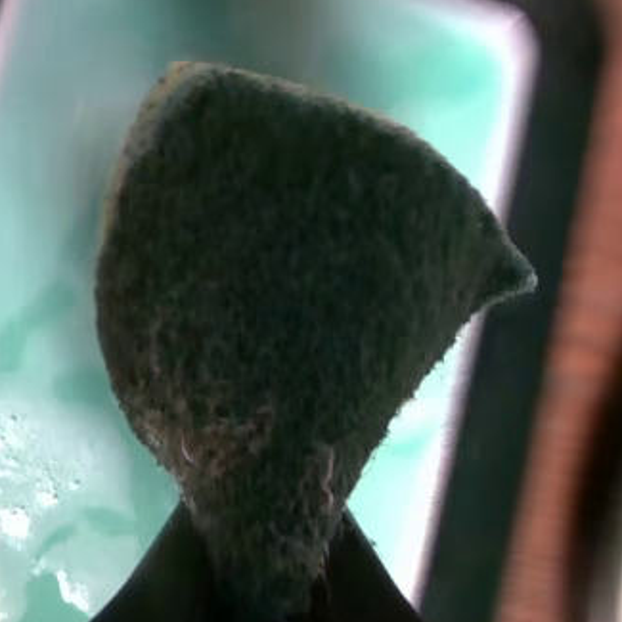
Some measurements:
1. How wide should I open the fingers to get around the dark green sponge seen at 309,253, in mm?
43 mm or so.
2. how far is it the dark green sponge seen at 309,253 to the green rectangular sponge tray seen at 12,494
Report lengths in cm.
Around 14.5 cm, point to point.
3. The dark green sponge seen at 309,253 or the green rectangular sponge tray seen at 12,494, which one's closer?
Should be the dark green sponge.
